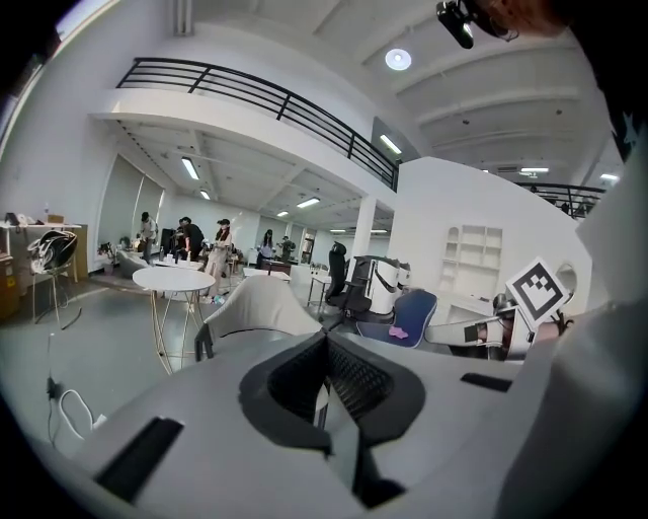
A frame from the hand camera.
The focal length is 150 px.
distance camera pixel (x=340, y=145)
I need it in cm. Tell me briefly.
Measured from the camera, pixel (x=340, y=145) is 254.9 centimeters away.

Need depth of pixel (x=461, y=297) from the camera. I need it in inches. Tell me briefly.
Pixel (x=461, y=297) sits 78.3 inches from the camera.

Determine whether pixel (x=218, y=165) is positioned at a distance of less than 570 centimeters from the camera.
yep

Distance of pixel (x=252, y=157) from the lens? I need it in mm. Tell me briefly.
The z-distance from the camera to pixel (x=252, y=157) is 2546 millimeters.

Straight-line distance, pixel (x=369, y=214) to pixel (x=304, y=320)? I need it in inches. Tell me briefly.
The distance separating pixel (x=369, y=214) and pixel (x=304, y=320) is roughly 109.6 inches.

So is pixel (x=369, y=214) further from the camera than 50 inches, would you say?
yep

